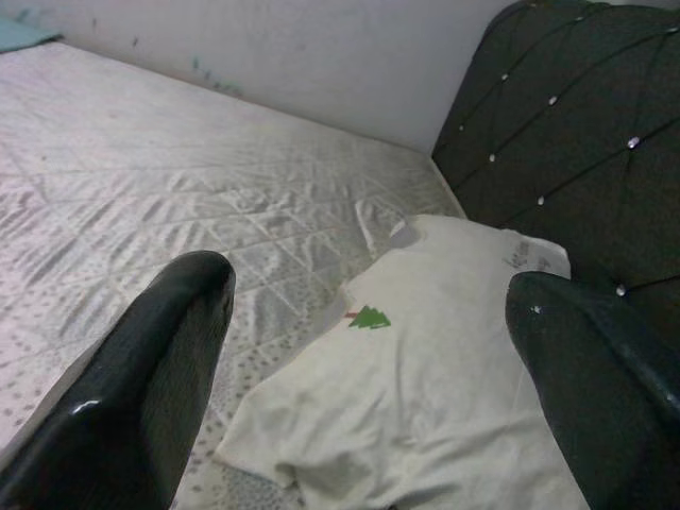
> Estimate the camera's range to point x=40, y=213. No need to be exact.
633 millimetres.
> Compute the depth of point x=421, y=402 in camera coordinates. No need to be exact.
Maybe 395 millimetres.
> Please give distance of point x=173, y=303 from point x=629, y=48. No need to be exact.
roughly 930 millimetres
> Which is at less depth: point x=556, y=18 or point x=606, y=346?
Point x=606, y=346 is nearer the lens.
